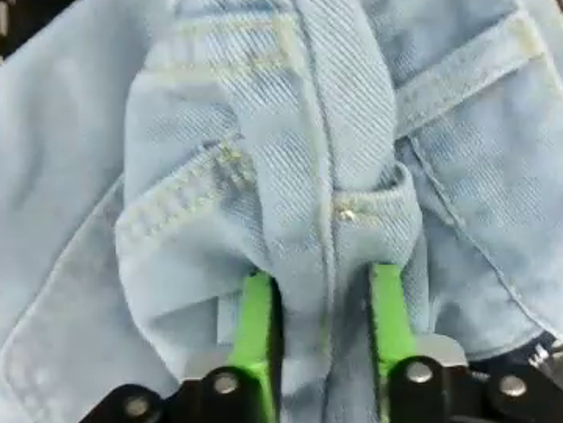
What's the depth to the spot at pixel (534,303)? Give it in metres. 0.14 metres from the camera.
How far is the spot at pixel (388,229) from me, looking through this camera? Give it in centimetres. Roughly 12 centimetres from the viewpoint.
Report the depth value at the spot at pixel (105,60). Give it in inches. 5 inches from the camera.
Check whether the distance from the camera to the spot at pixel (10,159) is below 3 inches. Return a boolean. False
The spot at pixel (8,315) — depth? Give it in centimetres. I'd estimate 15 centimetres.
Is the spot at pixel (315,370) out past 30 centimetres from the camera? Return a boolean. False
